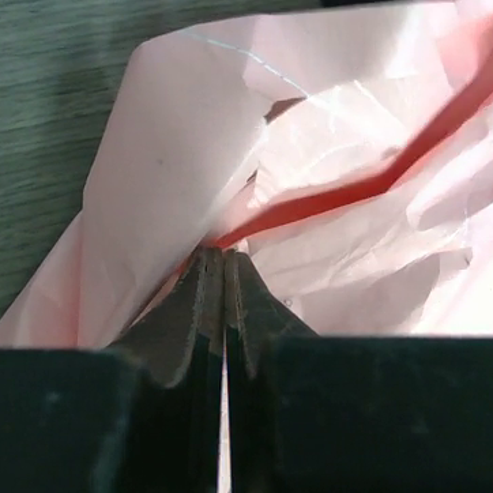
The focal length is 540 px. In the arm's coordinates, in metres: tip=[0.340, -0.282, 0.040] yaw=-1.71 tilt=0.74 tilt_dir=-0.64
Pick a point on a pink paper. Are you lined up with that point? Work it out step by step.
Pink paper: at (480, 121)
Where the gripper would land if lowered vertically: (192, 237)
Error right in the picture ~ 0.061 m
Error up in the picture ~ 0.040 m
Picture right, in the arm's axes = (cos(yaw), sin(yaw)) = (cos(-1.71), sin(-1.71)) = (-0.139, -0.990)
Picture up, in the arm's axes = (-sin(yaw), cos(yaw)) = (0.990, -0.139)
Move = error right * picture right + error up * picture up = 0.061 * (-0.139, -0.990) + 0.040 * (0.990, -0.139) = (0.031, -0.066) m
Goal = tip + move = (0.340, -0.282) + (0.031, -0.066) = (0.371, -0.348) m
Distance to move = sqrt(0.031**2 + (-0.066)**2) = 0.073 m
Lined up (within 0.02 m)? 0.073 >= 0.02, so no
